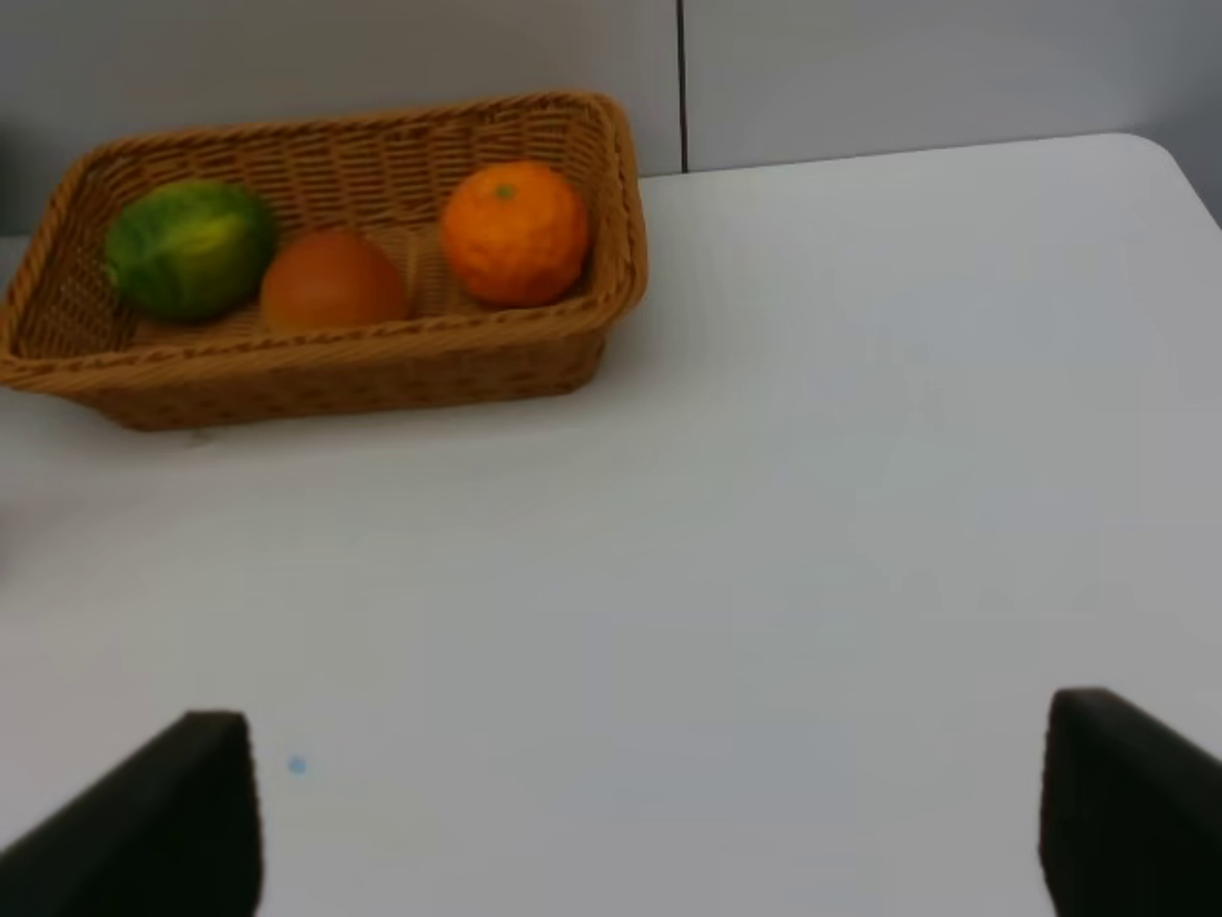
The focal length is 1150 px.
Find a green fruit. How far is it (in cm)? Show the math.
Pixel: (186, 245)
Edges: (190, 180), (190, 321)
Span in pixels = 321 - 180 = 141 px
Physical span: about 7.1 cm
Depth = focal length * physical span / span in pixels = 1150 * 7.1 / 141 = 57.9 cm
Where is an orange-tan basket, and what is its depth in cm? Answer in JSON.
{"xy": [344, 371], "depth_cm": 52.9}
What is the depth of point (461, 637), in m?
0.473
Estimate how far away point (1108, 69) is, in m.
0.673
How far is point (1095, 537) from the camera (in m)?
0.483
